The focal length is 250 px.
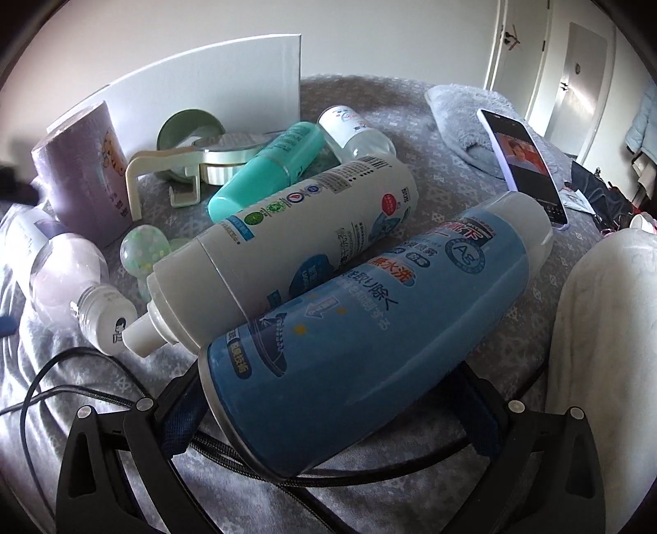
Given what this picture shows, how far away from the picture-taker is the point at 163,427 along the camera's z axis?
57mm

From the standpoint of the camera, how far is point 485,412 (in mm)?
64

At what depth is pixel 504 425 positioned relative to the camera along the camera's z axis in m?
0.06

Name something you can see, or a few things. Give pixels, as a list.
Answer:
- spotty ball [143,250]
- fluffy grey slipper [464,119]
- tape holder [192,172]
- big blue spray can [370,341]
- white spray bottle [283,250]
- teal bottle [267,172]

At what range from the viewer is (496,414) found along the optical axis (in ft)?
0.20

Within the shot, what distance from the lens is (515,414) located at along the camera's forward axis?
0.06m

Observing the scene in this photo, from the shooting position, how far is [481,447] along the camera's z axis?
0.06m

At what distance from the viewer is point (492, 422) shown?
0.06m
